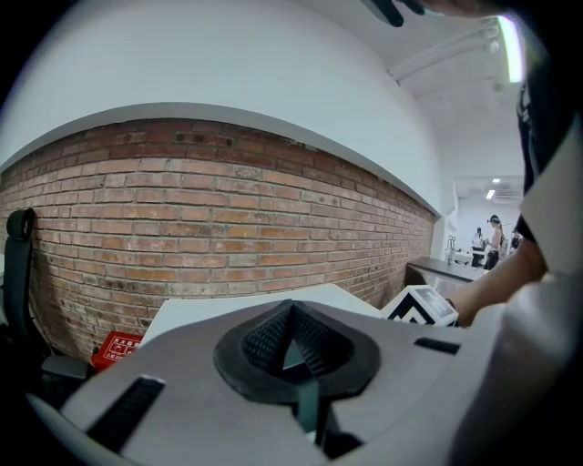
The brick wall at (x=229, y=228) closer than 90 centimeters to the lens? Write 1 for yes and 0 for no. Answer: 1
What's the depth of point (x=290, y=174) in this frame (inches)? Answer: about 22.7 inches
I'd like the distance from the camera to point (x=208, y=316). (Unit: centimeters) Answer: about 38.1 centimeters
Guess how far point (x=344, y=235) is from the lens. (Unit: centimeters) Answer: about 75.1 centimeters
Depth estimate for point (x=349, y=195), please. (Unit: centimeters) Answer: about 74.0 centimeters
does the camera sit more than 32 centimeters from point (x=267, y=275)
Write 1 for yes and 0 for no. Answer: 1
